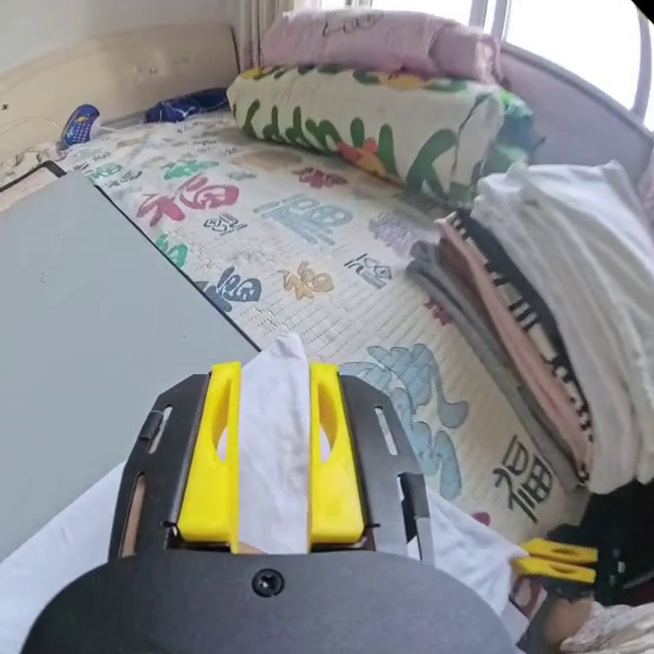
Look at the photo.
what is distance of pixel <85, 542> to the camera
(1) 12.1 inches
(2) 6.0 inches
(2)

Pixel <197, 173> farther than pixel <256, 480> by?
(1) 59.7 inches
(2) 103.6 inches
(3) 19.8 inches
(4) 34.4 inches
(3)

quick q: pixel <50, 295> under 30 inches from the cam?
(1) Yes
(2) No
(1)

